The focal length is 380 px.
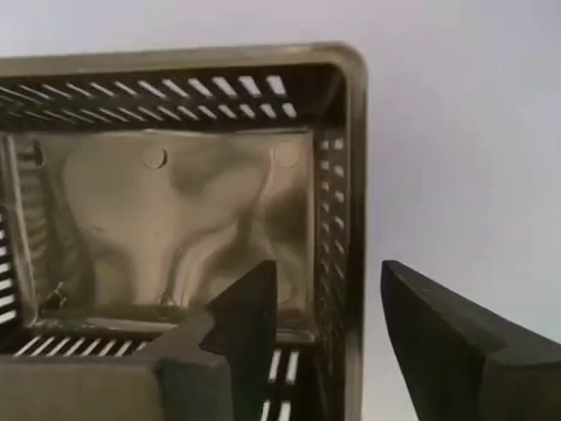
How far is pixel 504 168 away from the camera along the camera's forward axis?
5.45 inches

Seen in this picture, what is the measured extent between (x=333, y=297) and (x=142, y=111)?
3.63 inches

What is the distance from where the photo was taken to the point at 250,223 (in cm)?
15.4

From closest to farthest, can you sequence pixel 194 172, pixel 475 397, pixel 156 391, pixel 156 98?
1. pixel 156 391
2. pixel 475 397
3. pixel 156 98
4. pixel 194 172

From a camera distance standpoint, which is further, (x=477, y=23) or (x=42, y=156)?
(x=42, y=156)

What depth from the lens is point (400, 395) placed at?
0.160m

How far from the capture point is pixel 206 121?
144 mm

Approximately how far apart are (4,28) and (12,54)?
1.0 cm

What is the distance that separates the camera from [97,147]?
158mm

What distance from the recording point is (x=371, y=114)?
14.3cm

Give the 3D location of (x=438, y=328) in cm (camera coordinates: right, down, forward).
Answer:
(3.0, 2.2, 7.0)

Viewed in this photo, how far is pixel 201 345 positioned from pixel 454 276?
120 mm

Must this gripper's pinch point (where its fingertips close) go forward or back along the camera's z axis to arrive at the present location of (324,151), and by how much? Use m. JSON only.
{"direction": "forward", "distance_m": 0.025}

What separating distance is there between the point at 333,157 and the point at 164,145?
2.84 inches

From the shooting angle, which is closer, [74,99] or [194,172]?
[74,99]

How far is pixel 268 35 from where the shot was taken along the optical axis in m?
0.144

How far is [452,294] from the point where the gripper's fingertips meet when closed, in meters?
0.037

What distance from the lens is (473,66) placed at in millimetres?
134

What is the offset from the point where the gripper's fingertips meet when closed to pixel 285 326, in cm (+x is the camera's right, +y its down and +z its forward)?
(-1.2, 2.9, 5.0)

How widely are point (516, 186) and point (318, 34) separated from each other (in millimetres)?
94

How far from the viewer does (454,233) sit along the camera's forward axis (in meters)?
0.145

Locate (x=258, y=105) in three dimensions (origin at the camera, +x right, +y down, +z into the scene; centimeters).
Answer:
(-0.7, -3.5, 12.6)

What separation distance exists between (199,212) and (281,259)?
3.9cm

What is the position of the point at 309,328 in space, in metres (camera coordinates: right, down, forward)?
(0.012, 0.049, 0.157)

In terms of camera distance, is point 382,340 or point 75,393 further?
point 382,340

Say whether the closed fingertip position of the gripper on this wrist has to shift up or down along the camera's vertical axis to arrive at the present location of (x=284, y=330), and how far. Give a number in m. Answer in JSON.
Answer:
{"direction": "down", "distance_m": 0.030}

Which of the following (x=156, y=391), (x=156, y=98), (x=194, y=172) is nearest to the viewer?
(x=156, y=391)
